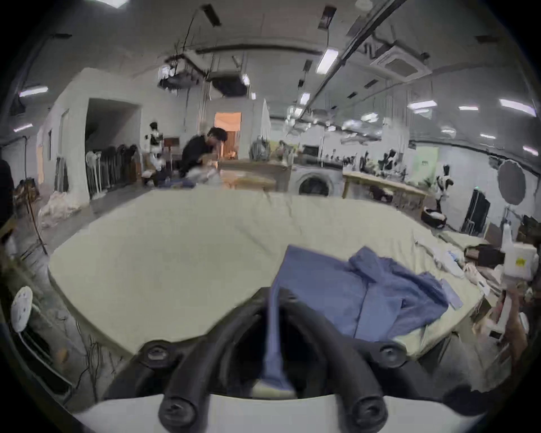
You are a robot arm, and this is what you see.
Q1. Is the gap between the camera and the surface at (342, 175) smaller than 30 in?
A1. No.

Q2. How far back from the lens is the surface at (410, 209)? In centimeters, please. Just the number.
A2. 359.8

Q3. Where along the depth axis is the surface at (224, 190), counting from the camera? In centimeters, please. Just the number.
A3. 107.6

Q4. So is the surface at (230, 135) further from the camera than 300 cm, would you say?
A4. Yes.

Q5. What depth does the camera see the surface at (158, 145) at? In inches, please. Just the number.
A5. 114.3

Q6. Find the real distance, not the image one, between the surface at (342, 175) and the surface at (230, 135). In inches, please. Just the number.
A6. 225.6

